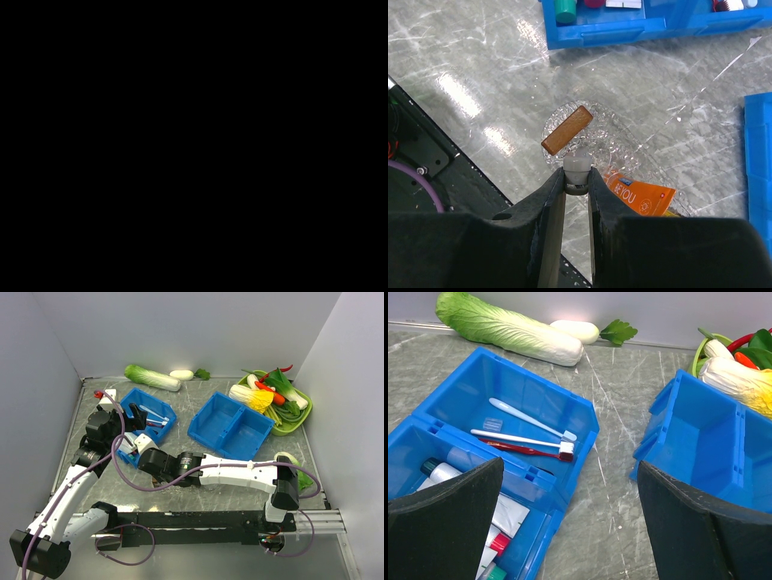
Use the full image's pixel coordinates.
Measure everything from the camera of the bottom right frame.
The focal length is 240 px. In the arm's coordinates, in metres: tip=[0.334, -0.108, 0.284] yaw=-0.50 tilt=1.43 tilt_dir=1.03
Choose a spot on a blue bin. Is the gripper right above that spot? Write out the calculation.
Blue bin: pixel (538, 388)
Where the gripper would land: (529, 532)
Error right in the image ≈ -0.019 m (measured in the arm's xy plane; from this camera angle, the point appears right of the landing spot)
Error up in the image ≈ 0.208 m
Image right, in the arm's axes = (cos(yaw), sin(yaw)) = (cos(-0.50), sin(-0.50)) = (0.878, -0.479)
Image up, in the arm's axes = (-sin(yaw), cos(yaw)) = (0.479, 0.878)
Move = error right · image right + error up · image up = -0.019 · (0.878, -0.479) + 0.208 · (0.479, 0.878) = (0.083, 0.192) m
New position = tip + move = (0.334, -0.108) + (0.083, 0.192) = (0.417, 0.084) m
Distance to move = √(0.083² + 0.192²) = 0.209 m
Lined up (within 0.02 m)? 0.209 ≥ 0.02, so no
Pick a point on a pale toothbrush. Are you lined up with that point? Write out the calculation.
Pale toothbrush: pixel (529, 418)
Where the gripper would land: (529, 532)
Error right in the image ≈ -0.024 m
Error up in the image ≈ 0.203 m
Image right, in the arm's axes = (cos(yaw), sin(yaw)) = (cos(-0.50), sin(-0.50)) = (0.878, -0.479)
Image up, in the arm's axes = (-sin(yaw), cos(yaw)) = (0.479, 0.878)
Move = error right · image right + error up · image up = -0.024 · (0.878, -0.479) + 0.203 · (0.479, 0.878) = (0.076, 0.190) m
New position = tip + move = (0.334, -0.108) + (0.076, 0.190) = (0.410, 0.082) m
Distance to move = √(0.076² + 0.190²) = 0.205 m
Lined up (within 0.02 m)? 0.205 ≥ 0.02, so no
